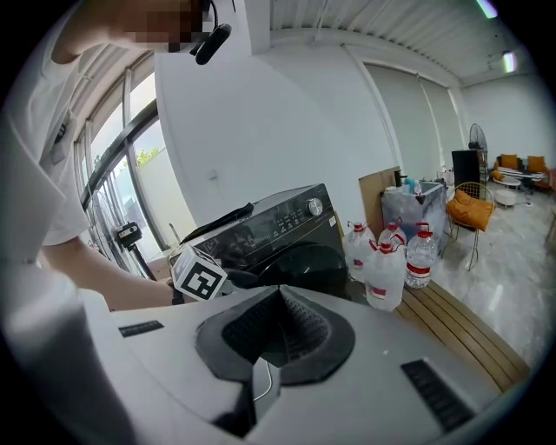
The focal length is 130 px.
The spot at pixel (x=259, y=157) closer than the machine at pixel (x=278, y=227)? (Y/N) N
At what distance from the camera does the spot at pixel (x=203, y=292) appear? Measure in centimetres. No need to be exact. 18 centimetres.
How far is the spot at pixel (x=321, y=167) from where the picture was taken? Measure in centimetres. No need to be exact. Maybe 116 centimetres.
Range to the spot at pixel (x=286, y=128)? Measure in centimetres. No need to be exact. It's about 105 centimetres away.
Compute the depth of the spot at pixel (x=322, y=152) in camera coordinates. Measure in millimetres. Roughly 1123 millimetres from the viewpoint.
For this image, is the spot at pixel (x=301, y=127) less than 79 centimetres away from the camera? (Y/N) N
